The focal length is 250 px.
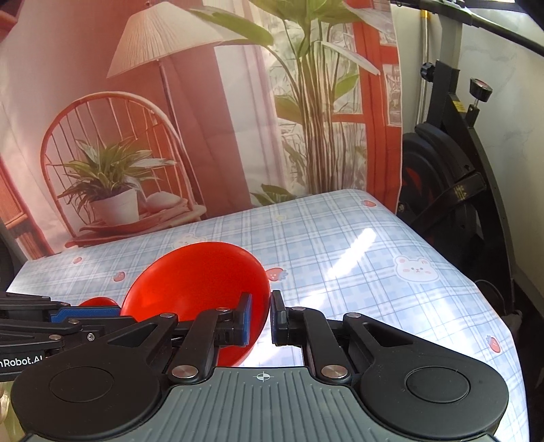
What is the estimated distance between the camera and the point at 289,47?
397mm

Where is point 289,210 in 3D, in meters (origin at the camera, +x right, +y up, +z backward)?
(0.054, 0.048, -0.462)

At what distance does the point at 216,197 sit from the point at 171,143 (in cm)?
17.1

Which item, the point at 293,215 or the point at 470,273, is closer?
the point at 293,215

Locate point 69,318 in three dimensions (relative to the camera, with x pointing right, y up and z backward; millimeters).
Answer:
(-125, -53, -126)

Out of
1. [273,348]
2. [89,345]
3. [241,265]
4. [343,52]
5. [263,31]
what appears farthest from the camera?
[343,52]

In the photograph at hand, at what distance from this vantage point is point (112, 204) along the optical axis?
56.8 centimetres

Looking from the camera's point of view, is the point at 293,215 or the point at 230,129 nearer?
the point at 293,215

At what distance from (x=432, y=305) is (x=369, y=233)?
0.16 m

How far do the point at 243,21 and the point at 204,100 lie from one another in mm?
187

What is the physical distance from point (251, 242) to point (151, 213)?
331 millimetres

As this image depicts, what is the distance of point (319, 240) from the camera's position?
378 millimetres

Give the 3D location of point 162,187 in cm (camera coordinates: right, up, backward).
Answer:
(-23.2, 11.8, -57.0)

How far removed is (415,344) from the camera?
0.206 ft

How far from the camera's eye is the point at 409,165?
0.65m

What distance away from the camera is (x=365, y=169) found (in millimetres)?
561

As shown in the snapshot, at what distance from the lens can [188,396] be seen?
4.8 cm

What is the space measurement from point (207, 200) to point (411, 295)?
494 mm

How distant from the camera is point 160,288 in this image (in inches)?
7.38

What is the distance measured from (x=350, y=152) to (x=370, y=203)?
0.536ft

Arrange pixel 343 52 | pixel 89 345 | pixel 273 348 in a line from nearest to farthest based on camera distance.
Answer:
1. pixel 89 345
2. pixel 273 348
3. pixel 343 52

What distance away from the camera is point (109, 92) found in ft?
1.33

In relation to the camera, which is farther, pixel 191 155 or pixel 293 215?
pixel 191 155
